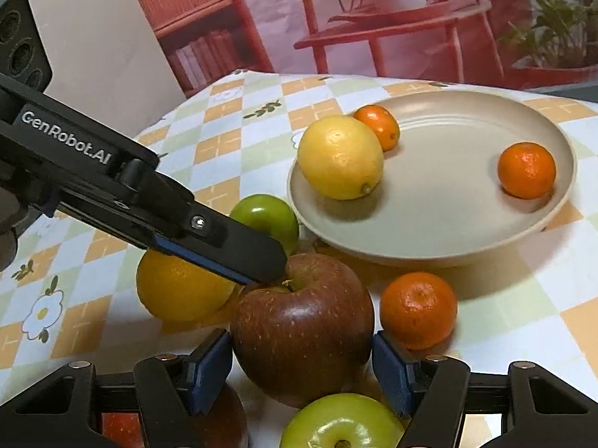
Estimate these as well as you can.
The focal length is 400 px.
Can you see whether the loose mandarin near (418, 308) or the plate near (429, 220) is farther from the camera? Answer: plate
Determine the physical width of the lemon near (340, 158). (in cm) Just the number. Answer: 6
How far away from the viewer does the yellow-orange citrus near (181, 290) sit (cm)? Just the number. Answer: 21
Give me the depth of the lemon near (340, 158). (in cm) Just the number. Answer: 24
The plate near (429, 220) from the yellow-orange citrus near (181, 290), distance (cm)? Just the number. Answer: 15
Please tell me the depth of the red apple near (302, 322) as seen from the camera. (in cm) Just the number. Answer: 13
